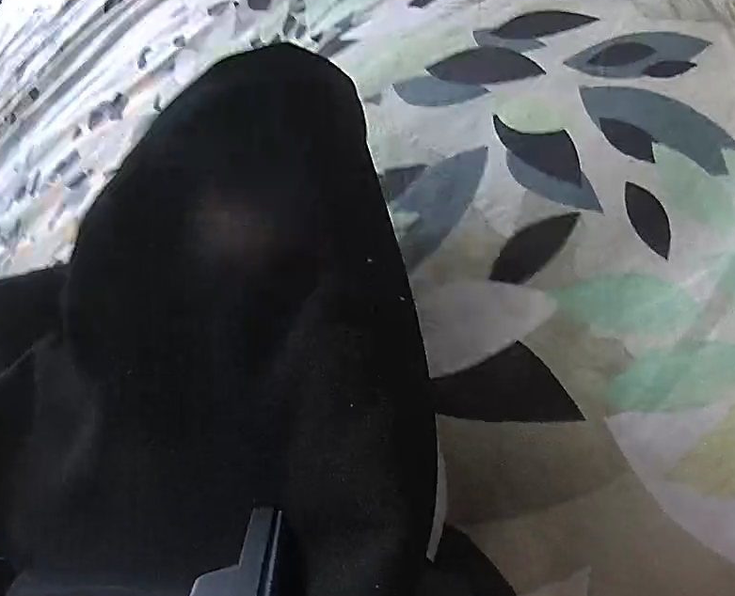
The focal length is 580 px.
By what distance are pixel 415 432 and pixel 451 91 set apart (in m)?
0.135

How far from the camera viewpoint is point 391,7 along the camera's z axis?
0.812 feet

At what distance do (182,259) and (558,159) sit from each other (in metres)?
0.114

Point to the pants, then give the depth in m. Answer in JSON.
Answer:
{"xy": [224, 315], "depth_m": 0.146}

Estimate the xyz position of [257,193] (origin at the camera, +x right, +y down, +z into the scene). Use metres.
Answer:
(-0.027, -0.027, 0.142)

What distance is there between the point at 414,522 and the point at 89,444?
0.145 metres

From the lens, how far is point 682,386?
122 millimetres

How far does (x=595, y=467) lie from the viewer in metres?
0.126

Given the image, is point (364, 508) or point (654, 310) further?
point (654, 310)

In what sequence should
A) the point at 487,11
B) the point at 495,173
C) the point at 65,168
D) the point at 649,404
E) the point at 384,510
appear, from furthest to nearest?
the point at 65,168, the point at 487,11, the point at 495,173, the point at 649,404, the point at 384,510

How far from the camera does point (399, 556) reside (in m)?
0.094

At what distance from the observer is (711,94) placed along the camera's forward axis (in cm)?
14.6

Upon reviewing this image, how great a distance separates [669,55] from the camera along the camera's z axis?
159mm

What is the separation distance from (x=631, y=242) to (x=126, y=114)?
339 mm

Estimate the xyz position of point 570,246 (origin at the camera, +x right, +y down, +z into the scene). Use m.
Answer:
(0.056, -0.015, 0.154)

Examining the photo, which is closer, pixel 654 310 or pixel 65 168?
pixel 654 310

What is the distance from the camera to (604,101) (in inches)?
6.50

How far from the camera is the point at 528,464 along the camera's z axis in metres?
0.135
